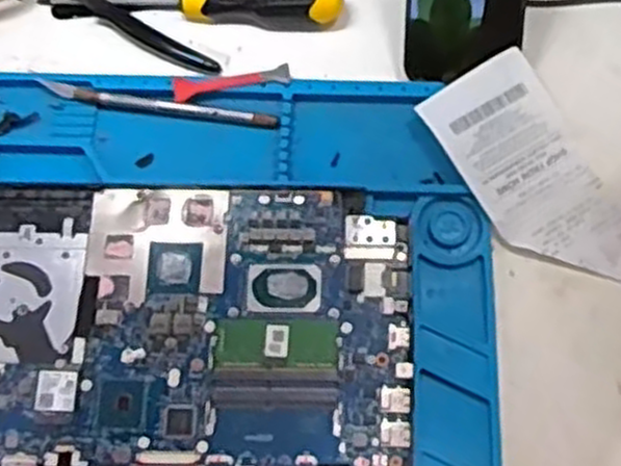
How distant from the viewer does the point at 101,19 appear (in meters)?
0.560

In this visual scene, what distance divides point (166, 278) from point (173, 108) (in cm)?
11.5

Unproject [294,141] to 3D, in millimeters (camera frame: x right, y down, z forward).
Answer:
(-9, -57, 512)

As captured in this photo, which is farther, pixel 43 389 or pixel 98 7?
pixel 98 7

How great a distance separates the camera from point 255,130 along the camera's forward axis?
0.517m

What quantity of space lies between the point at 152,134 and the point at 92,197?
0.188ft

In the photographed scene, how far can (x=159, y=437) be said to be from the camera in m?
0.449

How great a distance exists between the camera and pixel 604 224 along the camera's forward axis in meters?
0.487

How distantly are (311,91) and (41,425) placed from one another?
253 mm

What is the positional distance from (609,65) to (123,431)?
1.241 feet

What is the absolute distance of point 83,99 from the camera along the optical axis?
527 mm

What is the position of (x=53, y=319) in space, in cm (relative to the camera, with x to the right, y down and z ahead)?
(-14.5, 4.9, 47.5)

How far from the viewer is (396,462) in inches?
17.11

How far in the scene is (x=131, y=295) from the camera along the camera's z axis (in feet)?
1.548

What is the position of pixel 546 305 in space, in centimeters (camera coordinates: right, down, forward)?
(14.1, 4.3, 47.6)

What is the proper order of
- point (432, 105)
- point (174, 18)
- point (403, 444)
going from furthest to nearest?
point (174, 18)
point (432, 105)
point (403, 444)

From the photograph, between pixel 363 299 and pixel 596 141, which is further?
pixel 596 141

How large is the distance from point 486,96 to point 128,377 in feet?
0.886

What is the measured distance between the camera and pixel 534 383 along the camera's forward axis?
461mm

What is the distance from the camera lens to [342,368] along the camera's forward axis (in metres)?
0.450

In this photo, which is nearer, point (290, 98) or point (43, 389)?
point (43, 389)

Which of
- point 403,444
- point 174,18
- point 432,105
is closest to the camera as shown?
point 403,444

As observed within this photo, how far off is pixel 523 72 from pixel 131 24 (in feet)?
0.866
